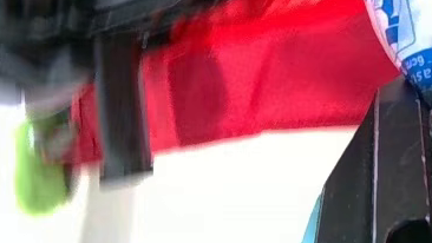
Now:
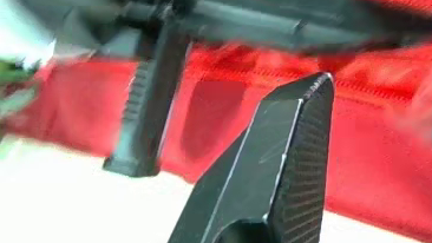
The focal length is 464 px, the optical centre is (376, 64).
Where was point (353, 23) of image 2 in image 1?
out of view
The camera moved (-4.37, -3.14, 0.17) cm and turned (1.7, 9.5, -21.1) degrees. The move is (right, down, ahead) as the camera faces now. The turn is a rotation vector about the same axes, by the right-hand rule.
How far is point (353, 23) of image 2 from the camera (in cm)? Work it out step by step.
Same point in image 1: out of view, so can't triangulate
Depth by eye ≈ 10.4 cm
